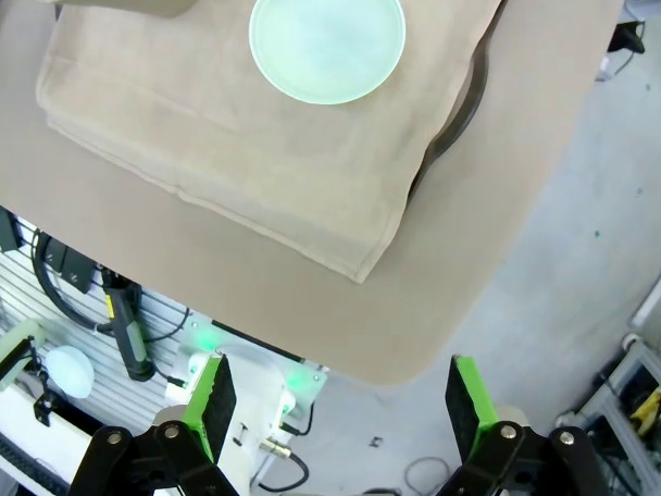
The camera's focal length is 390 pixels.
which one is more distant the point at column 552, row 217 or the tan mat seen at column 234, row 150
point at column 552, row 217
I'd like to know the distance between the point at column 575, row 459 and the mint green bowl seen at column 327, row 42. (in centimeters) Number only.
29
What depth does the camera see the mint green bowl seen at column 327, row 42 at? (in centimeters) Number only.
26
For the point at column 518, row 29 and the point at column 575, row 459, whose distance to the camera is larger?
point at column 518, row 29
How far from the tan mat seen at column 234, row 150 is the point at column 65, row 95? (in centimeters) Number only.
21
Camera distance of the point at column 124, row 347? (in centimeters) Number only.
58
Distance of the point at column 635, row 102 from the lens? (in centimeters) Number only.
106
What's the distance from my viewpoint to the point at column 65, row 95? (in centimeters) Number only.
33
